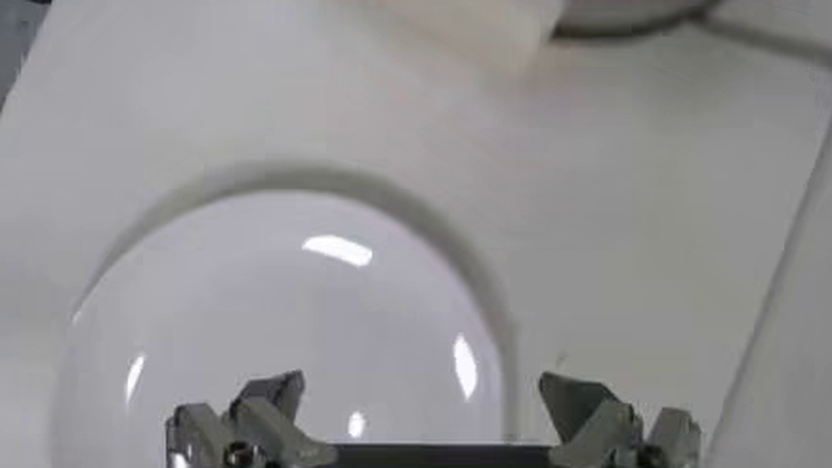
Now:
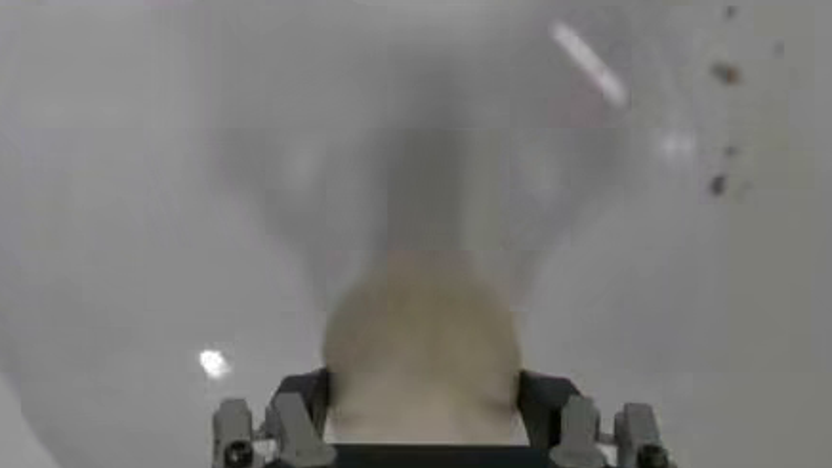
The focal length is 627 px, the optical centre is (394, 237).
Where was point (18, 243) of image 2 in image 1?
[87, 353]
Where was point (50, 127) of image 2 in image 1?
[133, 293]
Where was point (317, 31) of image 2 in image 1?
[309, 285]
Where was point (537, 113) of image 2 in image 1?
[421, 377]
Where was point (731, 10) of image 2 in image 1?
[564, 351]
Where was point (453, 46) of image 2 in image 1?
[386, 321]
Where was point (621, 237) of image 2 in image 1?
out of view
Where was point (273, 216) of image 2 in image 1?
[242, 384]
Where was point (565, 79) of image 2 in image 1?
[445, 364]
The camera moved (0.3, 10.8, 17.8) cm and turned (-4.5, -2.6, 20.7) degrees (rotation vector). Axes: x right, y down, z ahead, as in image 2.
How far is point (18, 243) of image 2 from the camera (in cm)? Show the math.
Match in image 1: (87, 353)
Lens distortion: small
Corrected for the turn = (87, 353) rotated by (4.5, 2.6, -20.7) degrees = (175, 394)
Disparity in x = 175 - 18 = 157 px
Pixels from centre = 175 - 394 = -219 px
Depth = (focal length × move right - pixels from centre × move ahead) / disparity = (627 × 0.3 - (-219) × 17.8) / 157 = (188.1 - (-3898.2)) / 157 = 4086.3 / 157 = 26.0 cm
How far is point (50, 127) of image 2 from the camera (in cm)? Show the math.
Match in image 1: (133, 293)
Lens distortion: small
Corrected for the turn = (133, 293) rotated by (4.5, 2.6, -20.7) degrees = (194, 325)
Disparity in y = 325 - 127 = 198 px
Pixels from centre = 325 - 237 = 88 px
Depth = (focal length × move down - pixels from centre × move ahead) / disparity = (627 × 10.8 - 88 × 17.8) / 198 = (6771.6 - 1566.4) / 198 = 5205.2 / 198 = 26.3 cm
